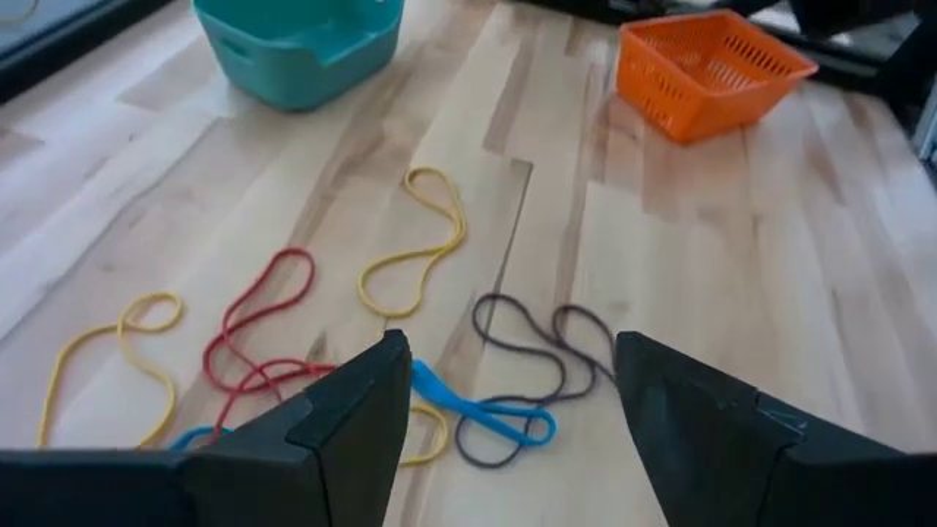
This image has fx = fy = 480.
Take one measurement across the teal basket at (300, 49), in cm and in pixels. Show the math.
True size ≈ 13.6 cm
Edges: (217, 55), (391, 55)
Size in pixels = 391 − 217 = 174 px
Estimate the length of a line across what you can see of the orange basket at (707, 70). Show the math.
True size ≈ 16.9 cm
Edges: (618, 88), (810, 60)
Size in pixels = √((810 − 618)² + (88 − 60)²) = 194 px
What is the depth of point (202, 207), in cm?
29.5
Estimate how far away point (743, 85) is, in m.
0.47
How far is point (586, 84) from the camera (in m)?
0.45
